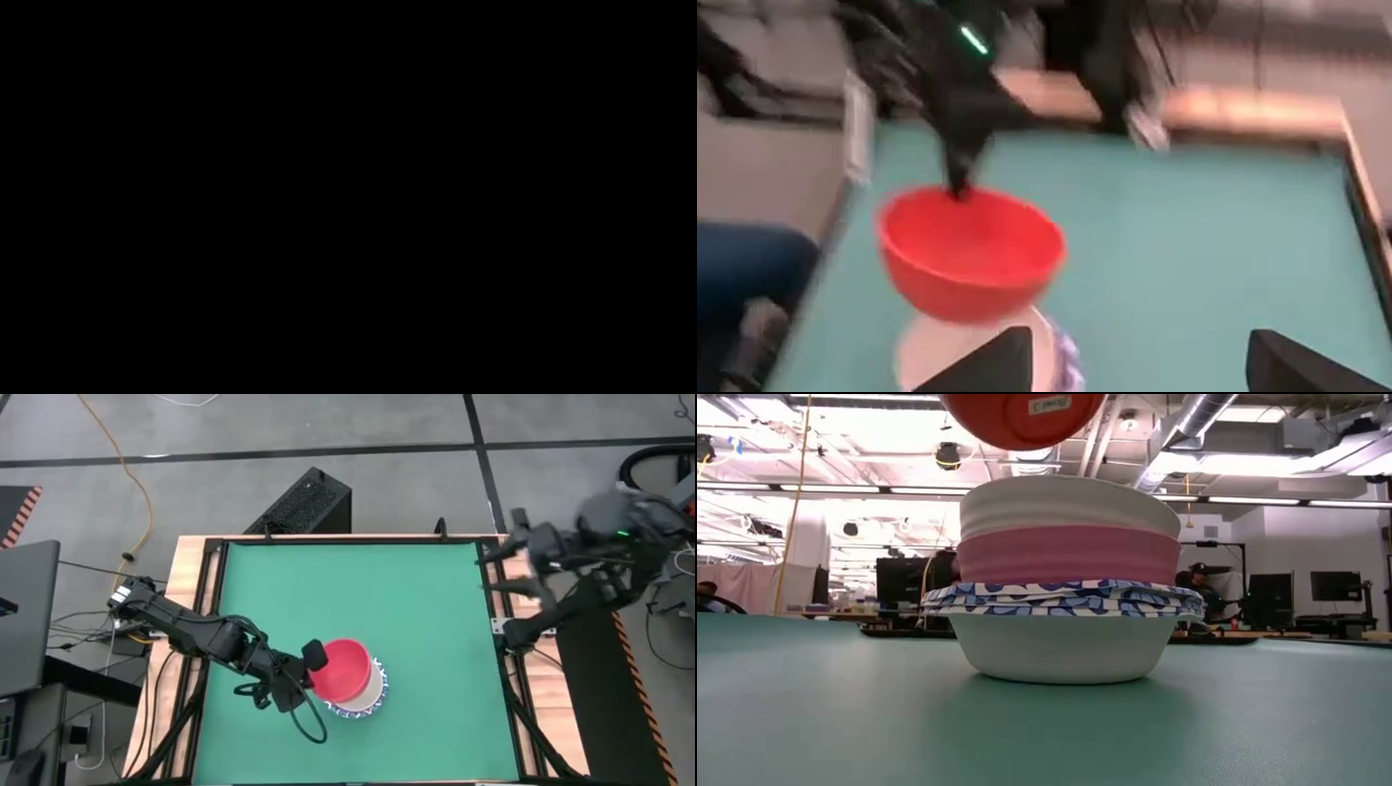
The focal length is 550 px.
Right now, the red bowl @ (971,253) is 38 cm from the gripper tips.
